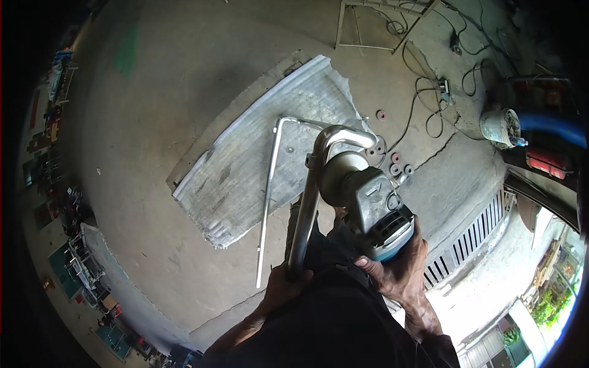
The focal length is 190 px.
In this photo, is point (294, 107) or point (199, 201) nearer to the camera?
point (294, 107)

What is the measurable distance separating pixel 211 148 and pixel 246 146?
0.163 m

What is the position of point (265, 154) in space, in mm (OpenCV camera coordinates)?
(-145, -159, 681)

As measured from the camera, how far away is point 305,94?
0.597 metres

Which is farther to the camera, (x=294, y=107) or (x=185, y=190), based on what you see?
(x=185, y=190)

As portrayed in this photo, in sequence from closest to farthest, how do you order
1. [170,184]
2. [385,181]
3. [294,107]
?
[385,181] < [294,107] < [170,184]

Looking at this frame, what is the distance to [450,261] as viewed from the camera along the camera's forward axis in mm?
1511

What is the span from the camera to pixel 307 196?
26.9 centimetres

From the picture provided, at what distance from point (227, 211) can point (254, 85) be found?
1.728ft

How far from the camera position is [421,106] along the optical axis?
1.102 m

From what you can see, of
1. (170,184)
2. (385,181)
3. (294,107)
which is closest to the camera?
(385,181)

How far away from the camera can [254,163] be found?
27.33 inches

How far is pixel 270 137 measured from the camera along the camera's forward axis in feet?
2.146

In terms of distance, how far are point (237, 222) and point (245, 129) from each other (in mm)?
396

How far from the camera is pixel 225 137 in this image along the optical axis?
672mm

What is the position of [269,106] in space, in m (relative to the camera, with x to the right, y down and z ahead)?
(-0.125, -0.329, 0.619)

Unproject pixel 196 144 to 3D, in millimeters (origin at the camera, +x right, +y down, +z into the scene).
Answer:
(-460, -223, 691)

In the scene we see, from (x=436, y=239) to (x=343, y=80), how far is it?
1489 millimetres

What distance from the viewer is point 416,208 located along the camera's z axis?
4.305 feet

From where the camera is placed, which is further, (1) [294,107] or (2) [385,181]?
(1) [294,107]

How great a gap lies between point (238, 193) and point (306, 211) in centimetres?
53.8

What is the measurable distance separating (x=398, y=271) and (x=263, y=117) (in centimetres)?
64.0

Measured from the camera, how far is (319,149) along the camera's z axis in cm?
24.3
